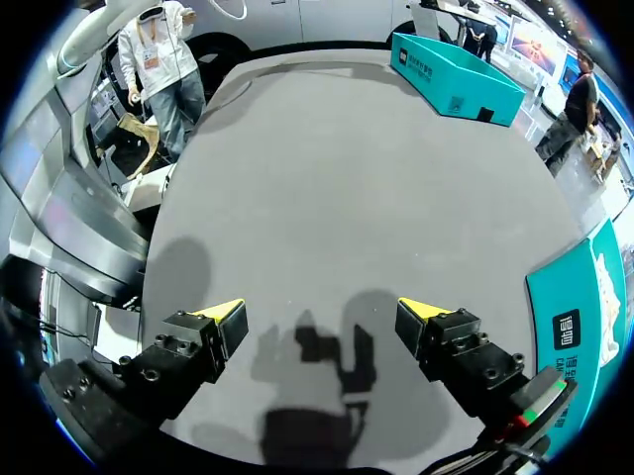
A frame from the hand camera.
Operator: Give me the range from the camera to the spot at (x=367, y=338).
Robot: approximately 20.6 centimetres
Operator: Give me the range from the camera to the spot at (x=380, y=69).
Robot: approximately 53.7 centimetres
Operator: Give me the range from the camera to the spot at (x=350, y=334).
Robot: approximately 20.9 centimetres
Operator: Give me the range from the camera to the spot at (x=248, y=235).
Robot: approximately 27.7 centimetres
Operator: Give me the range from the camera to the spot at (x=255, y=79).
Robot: approximately 54.9 centimetres
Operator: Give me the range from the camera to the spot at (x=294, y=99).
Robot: approximately 44.4 centimetres
